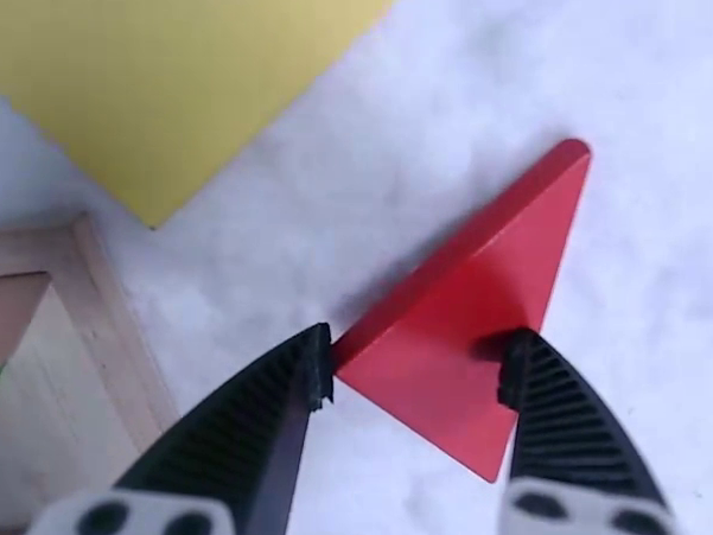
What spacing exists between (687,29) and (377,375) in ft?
0.294

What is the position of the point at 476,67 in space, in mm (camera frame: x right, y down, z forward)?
(22, -37, 99)

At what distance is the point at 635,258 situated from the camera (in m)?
0.118

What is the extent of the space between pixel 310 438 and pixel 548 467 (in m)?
0.081

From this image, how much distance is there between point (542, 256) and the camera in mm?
113

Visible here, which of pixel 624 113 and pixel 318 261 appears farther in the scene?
pixel 318 261

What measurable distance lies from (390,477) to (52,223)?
11.2cm

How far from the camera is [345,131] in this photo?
4.21 inches

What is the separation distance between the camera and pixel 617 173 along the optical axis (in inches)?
4.27

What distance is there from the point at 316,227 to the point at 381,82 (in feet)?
0.111

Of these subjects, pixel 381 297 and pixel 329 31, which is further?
pixel 381 297

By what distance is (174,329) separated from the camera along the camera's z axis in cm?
13.5

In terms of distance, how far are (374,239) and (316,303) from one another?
0.073 feet

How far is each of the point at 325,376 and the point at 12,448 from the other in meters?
0.108

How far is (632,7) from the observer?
0.093 m

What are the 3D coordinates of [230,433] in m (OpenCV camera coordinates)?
(-0.021, 0.028, 0.092)

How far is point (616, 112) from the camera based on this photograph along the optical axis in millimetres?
102

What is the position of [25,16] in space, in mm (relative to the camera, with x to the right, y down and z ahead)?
(-59, -45, 97)

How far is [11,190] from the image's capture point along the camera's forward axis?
4.62 inches

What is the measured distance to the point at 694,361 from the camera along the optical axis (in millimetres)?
131
